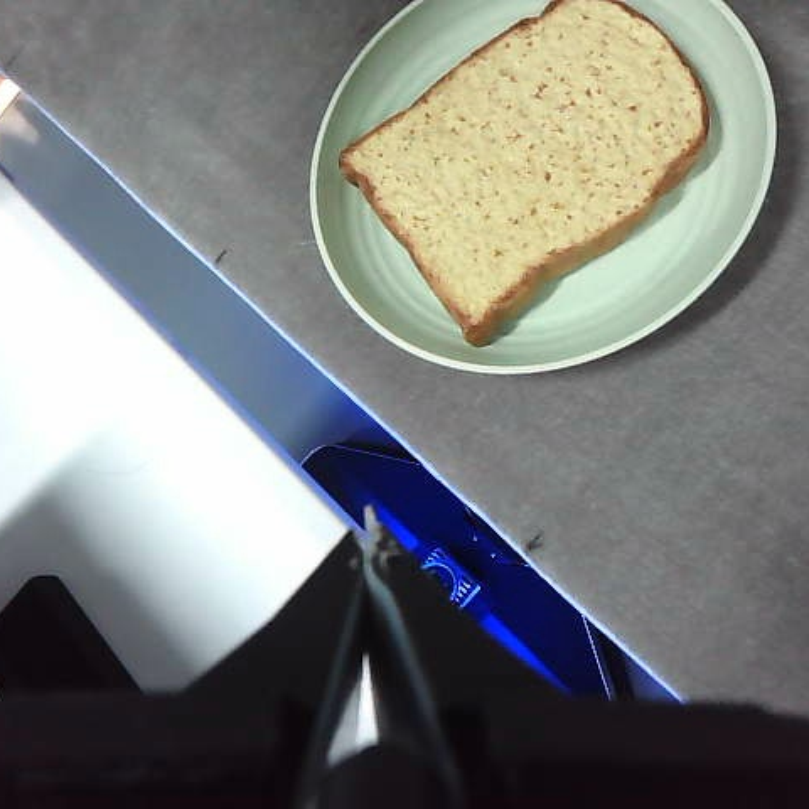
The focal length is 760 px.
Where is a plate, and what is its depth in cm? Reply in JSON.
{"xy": [634, 287], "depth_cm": 32.7}
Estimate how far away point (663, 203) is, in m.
0.328
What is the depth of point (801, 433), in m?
0.294
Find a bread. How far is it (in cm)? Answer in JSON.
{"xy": [536, 152], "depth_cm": 33.4}
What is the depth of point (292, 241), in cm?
39.1
